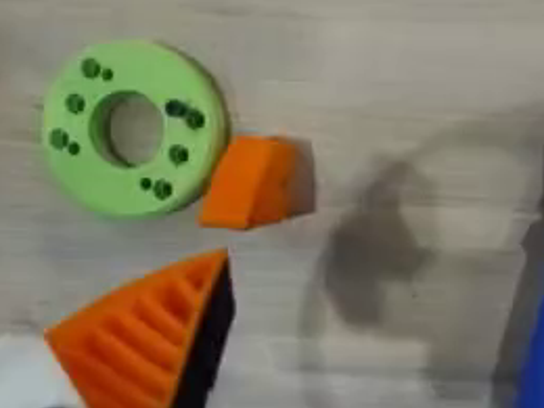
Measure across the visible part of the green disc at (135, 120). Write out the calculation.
Actual size ≈ 8.8 cm
Endpoints: (91, 208), (171, 49)
Size in pixels = √((171 − 91)² + (208 − 49)²) = 178 px
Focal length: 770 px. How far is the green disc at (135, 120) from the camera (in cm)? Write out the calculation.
Distance from the camera = focal length × actual size / size in pixels = 770 × 8.8 / 178 = 38.1 cm
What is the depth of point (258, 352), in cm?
39.8
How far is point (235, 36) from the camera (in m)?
0.389
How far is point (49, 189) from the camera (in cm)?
39.9
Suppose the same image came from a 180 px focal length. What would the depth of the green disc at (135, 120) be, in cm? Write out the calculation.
Distance from the camera = focal length × actual size / size in pixels = 180 × 8.8 / 178 = 8.9 cm
